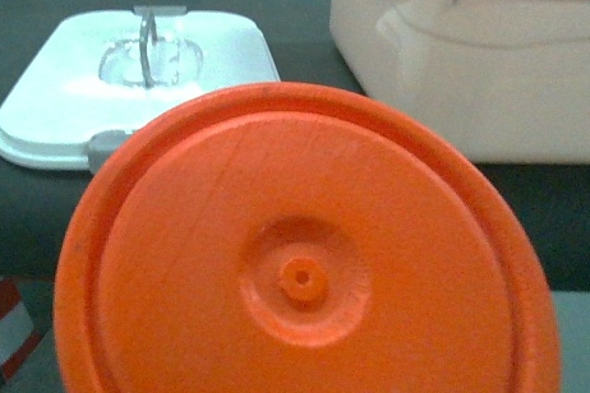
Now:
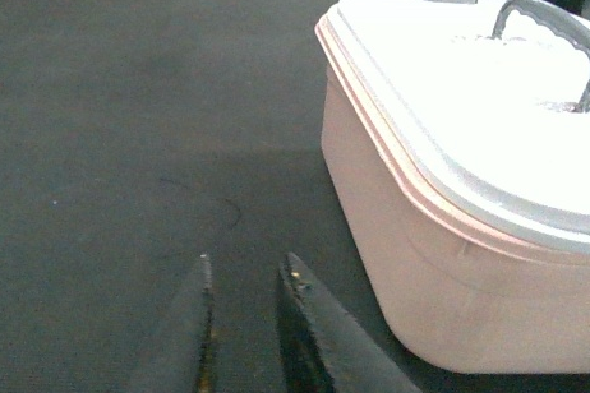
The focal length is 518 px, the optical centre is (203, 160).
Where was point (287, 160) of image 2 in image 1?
[297, 47]
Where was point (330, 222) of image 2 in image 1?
[337, 82]
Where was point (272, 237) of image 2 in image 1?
hidden
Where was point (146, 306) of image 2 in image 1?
hidden
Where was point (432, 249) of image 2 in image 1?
[428, 12]
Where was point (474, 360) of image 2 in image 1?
[471, 139]
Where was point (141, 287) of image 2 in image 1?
hidden
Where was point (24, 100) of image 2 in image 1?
[49, 14]
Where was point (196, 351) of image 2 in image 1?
on the gripper
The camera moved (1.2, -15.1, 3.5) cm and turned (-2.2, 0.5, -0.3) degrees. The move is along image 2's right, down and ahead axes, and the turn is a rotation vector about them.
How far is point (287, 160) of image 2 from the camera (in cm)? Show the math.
Match in image 1: (297, 47)
Lens distortion: small
Corrected for the turn = (297, 47) rotated by (2.2, -0.5, 0.3) degrees = (294, 27)
Parallax in y = 27 − 160 = -133 px
Pixels from centre = 27 − 160 = -133 px
Depth = (focal length × move down − pixels from centre × move ahead) / parallax = (518 × (-15.1) − (-133) × 3.5) / (-133) = (-7821.8 − (-465.5)) / (-133) = -7356.3 / (-133) = 55.3 cm
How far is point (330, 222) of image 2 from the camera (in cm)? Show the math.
Match in image 1: (337, 82)
Lens distortion: small
Corrected for the turn = (337, 82) rotated by (2.2, -0.5, 0.3) degrees = (334, 62)
Parallax in y = 62 − 222 = -160 px
Pixels from centre = 62 − 160 = -98 px
Depth = (focal length × move down − pixels from centre × move ahead) / parallax = (518 × (-15.1) − (-98) × 3.5) / (-160) = (-7821.8 − (-343)) / (-160) = -7478.8 / (-160) = 46.7 cm
